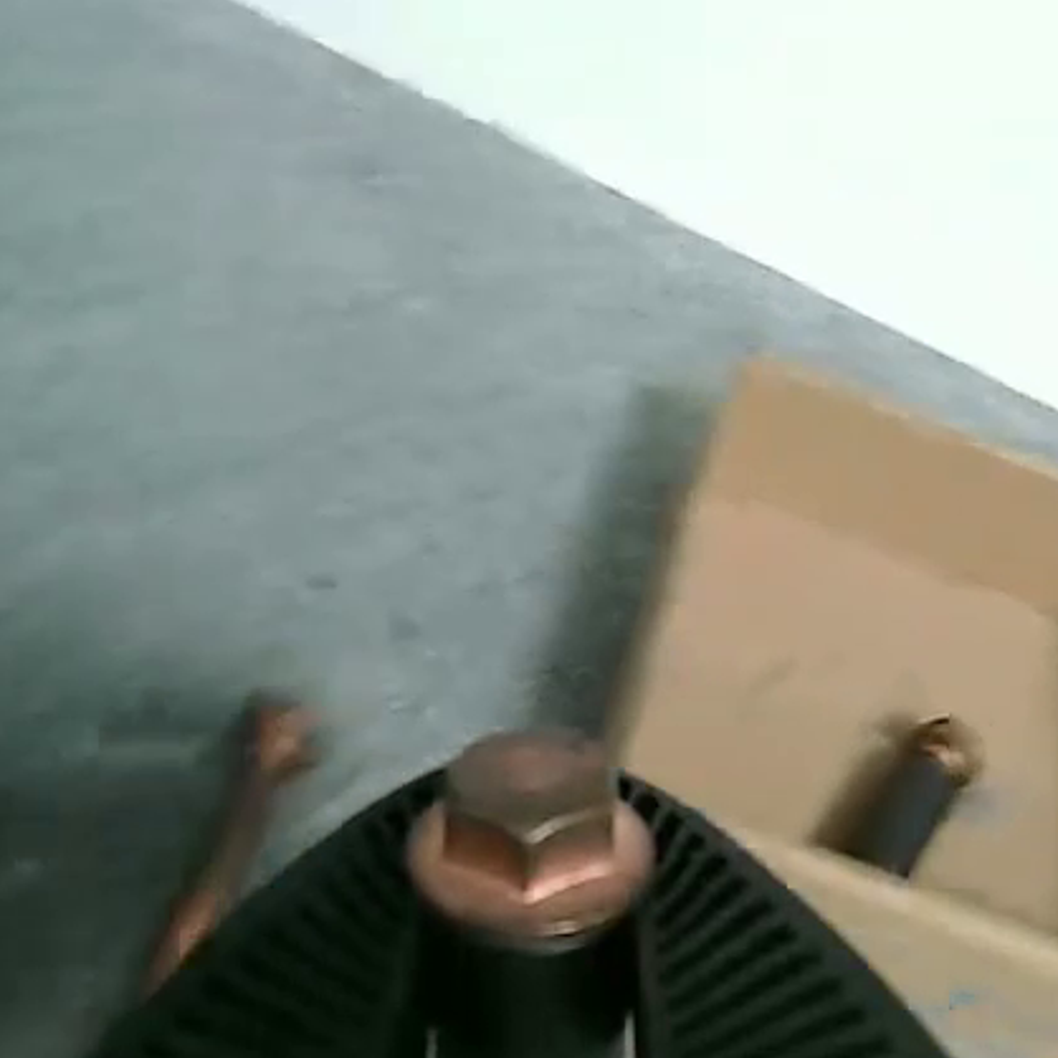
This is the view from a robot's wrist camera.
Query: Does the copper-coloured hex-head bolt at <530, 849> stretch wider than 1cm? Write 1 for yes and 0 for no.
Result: 1
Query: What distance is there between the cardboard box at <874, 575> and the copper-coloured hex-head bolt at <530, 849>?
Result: Somewhere around 267mm.
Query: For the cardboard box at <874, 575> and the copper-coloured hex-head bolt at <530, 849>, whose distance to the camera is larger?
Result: Probably the cardboard box.
